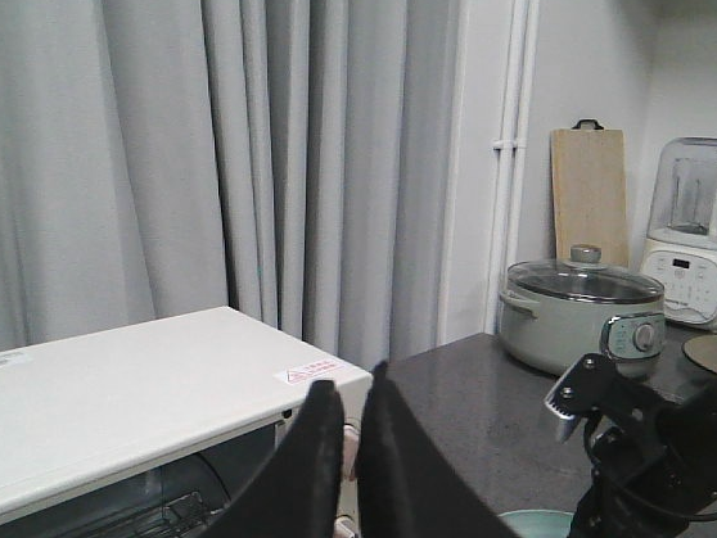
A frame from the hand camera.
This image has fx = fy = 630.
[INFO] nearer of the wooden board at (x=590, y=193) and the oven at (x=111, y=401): The oven
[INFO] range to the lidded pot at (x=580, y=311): 911 mm
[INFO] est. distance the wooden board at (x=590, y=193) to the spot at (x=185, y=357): 1027 mm
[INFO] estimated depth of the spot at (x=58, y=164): 615 mm
